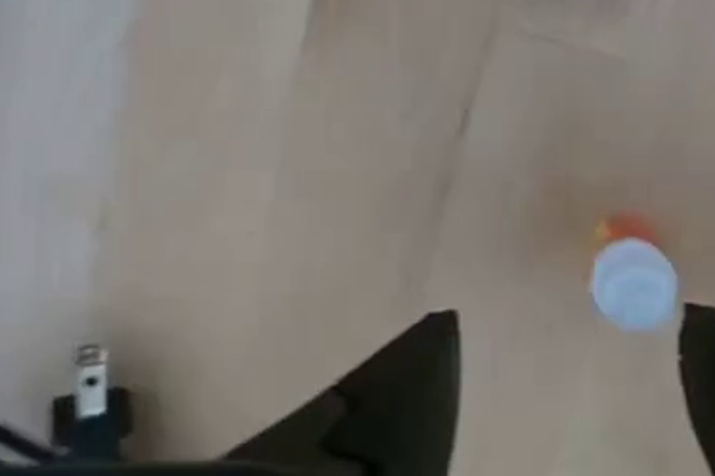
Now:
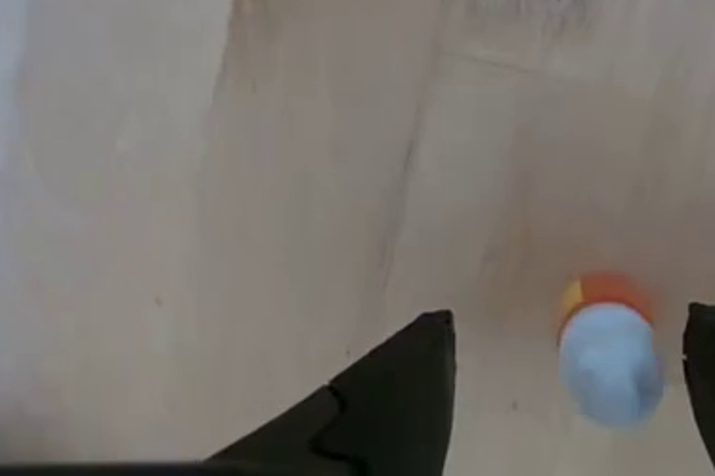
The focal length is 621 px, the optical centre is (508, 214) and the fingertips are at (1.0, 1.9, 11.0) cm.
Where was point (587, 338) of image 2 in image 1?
[613, 266]
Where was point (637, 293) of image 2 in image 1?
[655, 231]
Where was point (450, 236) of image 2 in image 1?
[497, 183]
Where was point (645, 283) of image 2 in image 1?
[661, 223]
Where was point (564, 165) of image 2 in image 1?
[597, 125]
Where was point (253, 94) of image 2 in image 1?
[331, 63]
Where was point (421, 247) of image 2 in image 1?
[472, 193]
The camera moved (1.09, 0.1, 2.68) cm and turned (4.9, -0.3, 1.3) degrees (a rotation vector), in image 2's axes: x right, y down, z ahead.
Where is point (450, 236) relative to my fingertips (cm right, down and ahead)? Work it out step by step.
Match in image 1: (497, 183)
Lens distortion: small
With the camera's turn undone = (497, 183) rotated by (-4.9, 0.3, -1.3) degrees = (500, 236)
Shift in x = 500 - 450 = 50 px
Pixels from centre = 500 - 508 = -8 px
Depth = (focal length · move right - pixels from centre · move ahead) / shift = (621 · 1.09 - (-8) · 2.68) / 50 = (676.89 - (-21.44)) / 50 = 698.33 / 50 = 14.0 cm
Right of the camera = (x - centre x) · depth / focal length = (450 - 508) · 14.0 / 621 = -1.3 cm
Down from the camera = (y - centre y) · depth / focal length = (236 - 214) · 14.0 / 621 = 0.5 cm
Offset = (right, down, depth) - fingertips = (-1.3, 0.5, 14.0) - (1.0, 1.9, 11.0) = (-2.3, -1.4, 3.0) cm
Is that point where the fingertips would close? no
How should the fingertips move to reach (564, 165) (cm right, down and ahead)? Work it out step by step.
Match in image 1: (597, 125)
Lens distortion: small
With the camera's turn undone = (597, 125) rotated by (-4.9, 0.3, -1.3) degrees = (598, 177)
Shift in x = 598 - 564 = 34 px
Pixels from centre = 598 - 508 = 90 px
Depth = (focal length · move right - pixels from centre · move ahead) / shift = (621 · 1.09 - 90 · 2.68) / 34 = (676.89 - 241.2) / 34 = 435.69 / 34 = 12.8 cm
Right of the camera = (x - centre x) · depth / focal length = (564 - 508) · 12.8 / 621 = 1.2 cm
Down from the camera = (y - centre y) · depth / focal length = (165 - 214) · 12.8 / 621 = -1.0 cm
Offset = (right, down, depth) - fingertips = (1.2, -1.0, 12.8) - (1.0, 1.9, 11.0) = (0.2, -2.9, 1.8) cm
Is that point where the fingertips would close? no
